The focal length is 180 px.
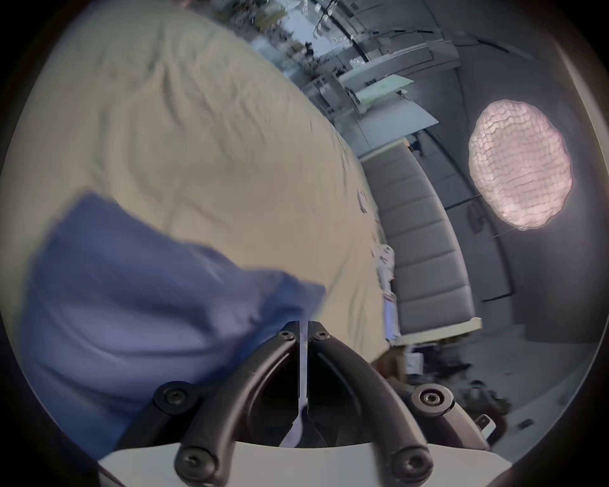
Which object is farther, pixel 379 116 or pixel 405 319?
pixel 379 116

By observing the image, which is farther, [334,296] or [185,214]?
[334,296]

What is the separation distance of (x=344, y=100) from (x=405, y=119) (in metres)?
1.088

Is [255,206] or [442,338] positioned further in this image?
[442,338]

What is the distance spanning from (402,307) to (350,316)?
549 millimetres

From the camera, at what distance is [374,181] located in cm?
102.7

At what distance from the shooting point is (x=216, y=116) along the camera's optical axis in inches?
7.35

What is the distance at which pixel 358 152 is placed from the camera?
8.728 feet

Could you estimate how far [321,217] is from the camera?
33.2 centimetres

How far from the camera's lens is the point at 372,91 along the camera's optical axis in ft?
9.166

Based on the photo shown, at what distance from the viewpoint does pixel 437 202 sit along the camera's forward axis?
28.83 inches

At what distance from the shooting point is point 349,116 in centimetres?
343.6

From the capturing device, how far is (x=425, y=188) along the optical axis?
792mm

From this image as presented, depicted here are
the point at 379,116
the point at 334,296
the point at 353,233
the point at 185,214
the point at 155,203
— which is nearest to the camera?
the point at 155,203

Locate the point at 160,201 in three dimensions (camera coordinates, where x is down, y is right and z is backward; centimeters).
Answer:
(-3.4, -11.6, -11.2)

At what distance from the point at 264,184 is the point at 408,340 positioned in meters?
0.846

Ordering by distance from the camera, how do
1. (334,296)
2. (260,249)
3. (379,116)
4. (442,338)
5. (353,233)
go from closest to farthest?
(260,249) < (334,296) < (353,233) < (442,338) < (379,116)

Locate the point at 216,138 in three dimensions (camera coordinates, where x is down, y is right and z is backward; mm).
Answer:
(-129, -107, -179)

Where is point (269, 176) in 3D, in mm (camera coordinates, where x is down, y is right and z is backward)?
(-97, -50, -242)

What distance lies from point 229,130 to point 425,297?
87.6 centimetres

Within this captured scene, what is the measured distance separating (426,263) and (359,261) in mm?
500

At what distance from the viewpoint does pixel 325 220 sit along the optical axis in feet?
1.121

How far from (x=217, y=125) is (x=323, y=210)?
0.783 feet
